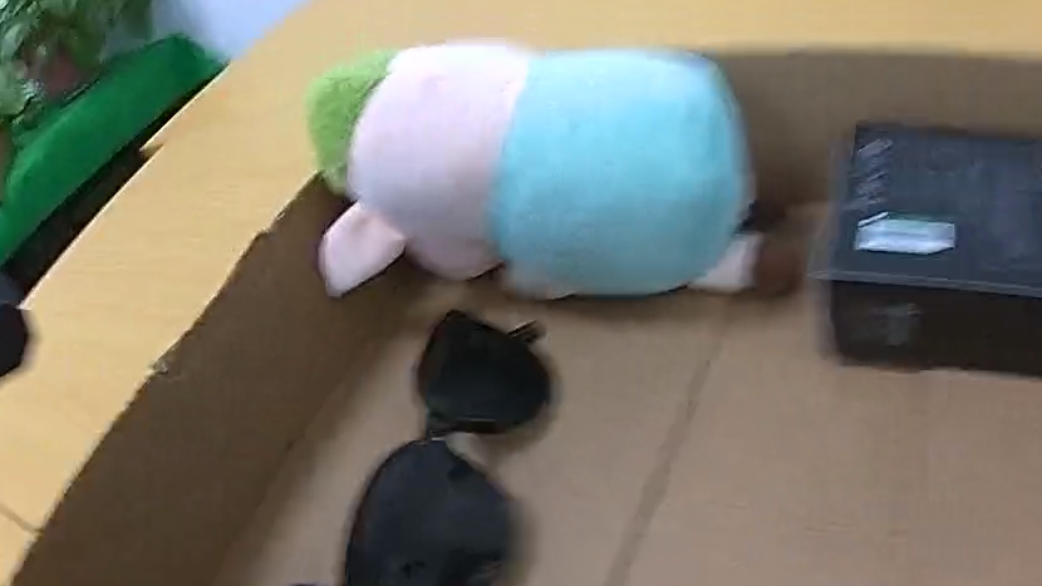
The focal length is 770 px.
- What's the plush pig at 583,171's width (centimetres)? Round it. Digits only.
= 10
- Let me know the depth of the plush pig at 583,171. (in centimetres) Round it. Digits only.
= 28
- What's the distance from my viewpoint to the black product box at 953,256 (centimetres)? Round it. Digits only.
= 25
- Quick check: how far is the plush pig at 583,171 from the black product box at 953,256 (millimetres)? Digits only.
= 141
